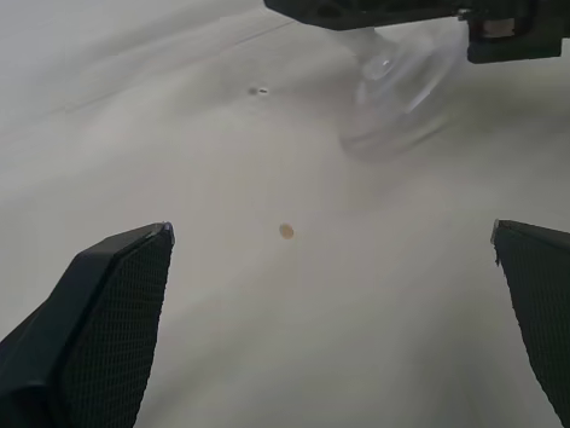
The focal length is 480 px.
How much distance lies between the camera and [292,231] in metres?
0.176

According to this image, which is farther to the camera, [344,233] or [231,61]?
[231,61]

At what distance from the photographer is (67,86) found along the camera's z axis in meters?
0.257

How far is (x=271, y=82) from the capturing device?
24.2 cm

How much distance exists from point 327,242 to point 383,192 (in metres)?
0.033

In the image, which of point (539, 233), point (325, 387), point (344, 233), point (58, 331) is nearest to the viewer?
point (58, 331)

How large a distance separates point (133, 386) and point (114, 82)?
21.3 cm

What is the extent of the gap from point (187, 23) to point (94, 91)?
0.260ft

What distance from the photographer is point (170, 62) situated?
0.872ft

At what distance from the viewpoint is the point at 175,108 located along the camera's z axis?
0.237 metres

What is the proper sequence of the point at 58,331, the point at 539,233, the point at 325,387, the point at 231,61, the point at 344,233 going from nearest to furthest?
the point at 58,331
the point at 539,233
the point at 325,387
the point at 344,233
the point at 231,61

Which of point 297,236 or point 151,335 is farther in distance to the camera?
point 297,236

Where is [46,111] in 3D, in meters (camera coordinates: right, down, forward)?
(-0.123, -0.053, 0.243)

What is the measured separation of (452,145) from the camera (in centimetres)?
19.9

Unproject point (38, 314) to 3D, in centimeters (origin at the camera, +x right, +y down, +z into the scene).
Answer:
(-3.4, 1.4, 6.7)

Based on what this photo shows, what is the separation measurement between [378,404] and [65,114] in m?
0.206

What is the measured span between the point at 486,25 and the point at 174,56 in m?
0.182

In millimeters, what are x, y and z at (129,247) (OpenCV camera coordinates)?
(-27, 6, 84)

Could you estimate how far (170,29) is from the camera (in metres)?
0.291

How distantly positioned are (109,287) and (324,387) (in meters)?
0.072

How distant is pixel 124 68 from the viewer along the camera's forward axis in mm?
265

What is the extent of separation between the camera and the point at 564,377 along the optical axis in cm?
7.7

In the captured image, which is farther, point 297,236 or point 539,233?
point 297,236
